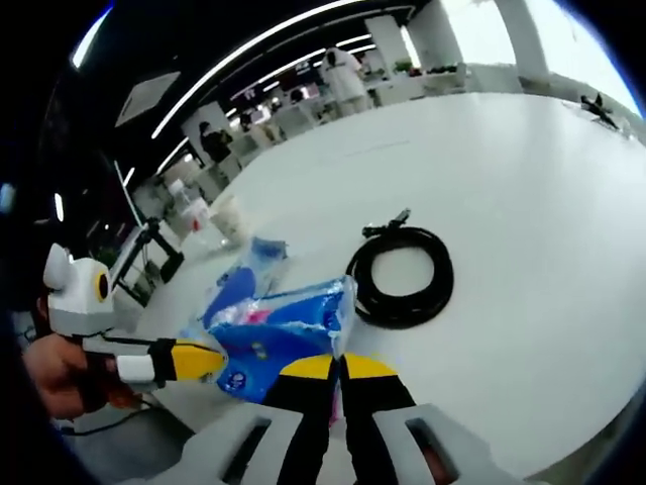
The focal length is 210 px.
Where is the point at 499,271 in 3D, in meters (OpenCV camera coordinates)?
(0.153, 0.017, 0.153)

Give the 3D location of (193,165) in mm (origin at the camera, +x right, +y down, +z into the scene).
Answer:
(-3077, -1924, 3689)

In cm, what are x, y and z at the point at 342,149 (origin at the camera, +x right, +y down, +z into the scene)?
(2.7, -28.1, 53.3)

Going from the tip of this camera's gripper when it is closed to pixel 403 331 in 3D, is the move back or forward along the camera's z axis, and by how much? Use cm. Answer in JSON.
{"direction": "forward", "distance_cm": 3.3}

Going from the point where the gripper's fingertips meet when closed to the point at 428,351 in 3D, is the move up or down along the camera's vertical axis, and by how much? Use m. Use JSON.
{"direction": "down", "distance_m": 0.021}

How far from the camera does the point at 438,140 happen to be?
37.0cm

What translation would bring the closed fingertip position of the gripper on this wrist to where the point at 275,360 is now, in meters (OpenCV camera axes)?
(-0.054, 0.025, 0.014)

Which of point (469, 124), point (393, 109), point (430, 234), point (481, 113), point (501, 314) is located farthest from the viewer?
point (393, 109)

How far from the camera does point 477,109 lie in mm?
452

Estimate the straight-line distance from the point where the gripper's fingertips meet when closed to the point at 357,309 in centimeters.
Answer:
6.3

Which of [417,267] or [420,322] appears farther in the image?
[417,267]

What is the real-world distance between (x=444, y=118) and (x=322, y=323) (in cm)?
63.2

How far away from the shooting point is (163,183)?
352.1cm

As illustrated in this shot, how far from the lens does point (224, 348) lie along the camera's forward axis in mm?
158

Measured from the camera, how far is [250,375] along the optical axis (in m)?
0.142

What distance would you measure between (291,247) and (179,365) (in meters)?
0.221

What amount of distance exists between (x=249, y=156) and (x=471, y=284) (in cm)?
296.9

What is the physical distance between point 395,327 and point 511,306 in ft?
0.345

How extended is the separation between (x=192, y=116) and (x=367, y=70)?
3919mm

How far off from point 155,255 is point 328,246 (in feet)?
6.558

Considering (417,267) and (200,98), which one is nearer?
(417,267)

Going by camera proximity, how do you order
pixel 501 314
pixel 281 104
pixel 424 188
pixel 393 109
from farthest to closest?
1. pixel 281 104
2. pixel 393 109
3. pixel 424 188
4. pixel 501 314

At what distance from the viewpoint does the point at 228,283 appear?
29.3 cm

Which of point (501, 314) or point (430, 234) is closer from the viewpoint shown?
point (501, 314)

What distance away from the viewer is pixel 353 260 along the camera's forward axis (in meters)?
0.228

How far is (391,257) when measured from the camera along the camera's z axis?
220mm

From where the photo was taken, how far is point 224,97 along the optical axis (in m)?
3.377
